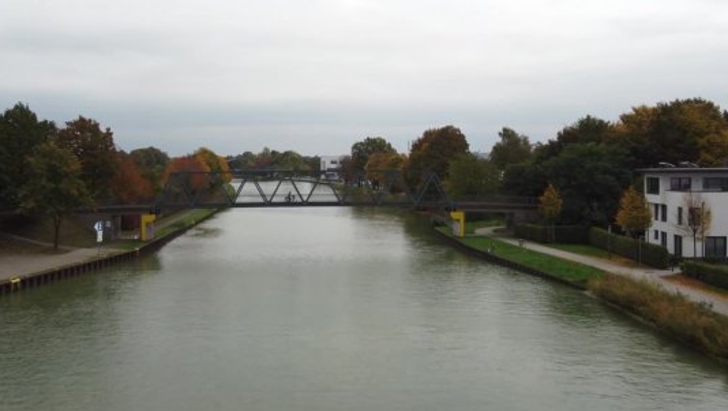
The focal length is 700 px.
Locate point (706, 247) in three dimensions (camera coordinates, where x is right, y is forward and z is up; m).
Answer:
(19.87, 40.59, -2.44)

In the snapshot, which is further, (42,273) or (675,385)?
(42,273)

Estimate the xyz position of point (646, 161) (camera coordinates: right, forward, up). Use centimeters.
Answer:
(2274, 5622, 351)

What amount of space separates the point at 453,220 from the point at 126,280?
31.3 metres

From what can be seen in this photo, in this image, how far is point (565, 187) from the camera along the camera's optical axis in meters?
55.2

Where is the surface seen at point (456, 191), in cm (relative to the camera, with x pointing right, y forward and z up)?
(970, 7372, 144)

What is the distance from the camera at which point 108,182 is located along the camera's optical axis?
2448 inches

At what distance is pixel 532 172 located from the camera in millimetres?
62028

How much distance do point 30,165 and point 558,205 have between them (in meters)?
38.5

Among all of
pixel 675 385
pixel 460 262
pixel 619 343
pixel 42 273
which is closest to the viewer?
pixel 675 385

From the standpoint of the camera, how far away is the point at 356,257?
52.8 metres

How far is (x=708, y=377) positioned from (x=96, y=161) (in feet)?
169

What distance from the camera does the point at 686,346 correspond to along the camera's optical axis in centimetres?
2586

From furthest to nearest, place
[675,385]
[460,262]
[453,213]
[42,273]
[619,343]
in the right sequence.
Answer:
[453,213] > [460,262] > [42,273] > [619,343] > [675,385]

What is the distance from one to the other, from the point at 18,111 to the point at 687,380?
5166 cm

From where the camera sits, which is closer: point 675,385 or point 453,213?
point 675,385

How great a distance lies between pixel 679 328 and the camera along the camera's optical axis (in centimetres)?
2604

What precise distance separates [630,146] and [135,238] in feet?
138

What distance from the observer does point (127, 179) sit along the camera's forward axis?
66.0 m

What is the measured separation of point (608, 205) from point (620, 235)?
16.9 feet

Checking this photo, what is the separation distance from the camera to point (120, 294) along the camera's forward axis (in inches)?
1473

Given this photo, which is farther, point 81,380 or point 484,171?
point 484,171

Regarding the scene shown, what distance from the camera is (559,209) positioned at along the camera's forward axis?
5342 cm
